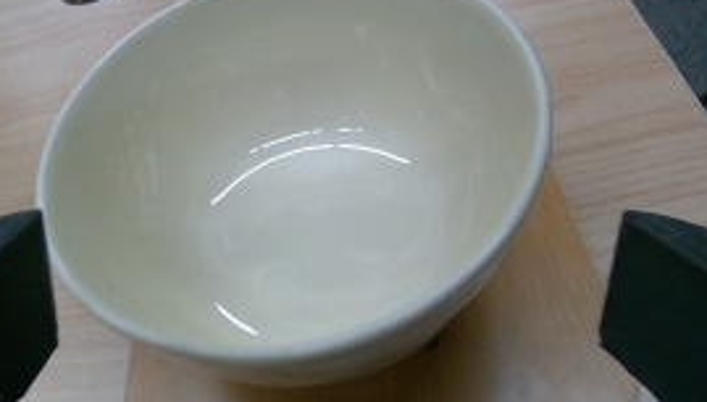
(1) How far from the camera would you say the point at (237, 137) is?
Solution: 18.9 cm
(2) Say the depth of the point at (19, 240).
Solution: 7.5 cm
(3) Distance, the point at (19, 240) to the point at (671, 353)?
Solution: 9.1 cm
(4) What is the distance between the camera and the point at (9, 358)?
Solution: 7.3 cm
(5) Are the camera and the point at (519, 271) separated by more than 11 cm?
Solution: Yes
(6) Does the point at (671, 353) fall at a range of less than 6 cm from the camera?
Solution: No
